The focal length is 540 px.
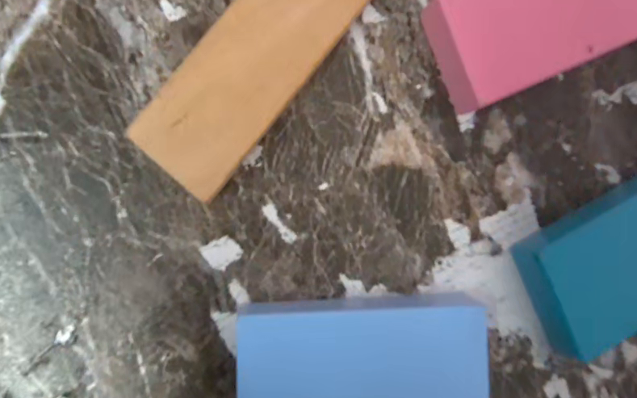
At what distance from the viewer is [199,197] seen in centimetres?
12.6

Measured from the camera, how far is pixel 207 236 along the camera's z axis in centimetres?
14.1

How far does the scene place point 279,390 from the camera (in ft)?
0.42

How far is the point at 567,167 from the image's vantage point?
0.503 ft

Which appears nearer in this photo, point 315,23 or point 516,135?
point 315,23

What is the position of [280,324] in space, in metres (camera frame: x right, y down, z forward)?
(-0.009, 0.027, 0.128)

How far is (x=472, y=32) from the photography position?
13.4 centimetres

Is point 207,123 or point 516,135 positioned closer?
point 207,123

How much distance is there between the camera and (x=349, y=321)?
130 millimetres

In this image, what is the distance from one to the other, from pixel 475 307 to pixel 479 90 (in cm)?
5.0

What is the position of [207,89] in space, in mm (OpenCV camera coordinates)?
(-26, -24, 125)

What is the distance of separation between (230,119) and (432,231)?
0.06m

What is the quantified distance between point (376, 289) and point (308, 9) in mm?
70

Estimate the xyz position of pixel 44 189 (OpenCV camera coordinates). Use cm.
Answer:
(-6.7, -0.3, 13.5)

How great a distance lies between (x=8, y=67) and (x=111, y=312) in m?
0.06

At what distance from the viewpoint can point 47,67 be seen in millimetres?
135

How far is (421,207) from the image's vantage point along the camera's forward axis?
0.486 feet

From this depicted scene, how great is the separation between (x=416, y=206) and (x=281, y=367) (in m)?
0.05

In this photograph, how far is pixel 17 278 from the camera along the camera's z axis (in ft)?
0.44

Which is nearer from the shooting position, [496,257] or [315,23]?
[315,23]

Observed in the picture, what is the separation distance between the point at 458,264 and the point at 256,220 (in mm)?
56
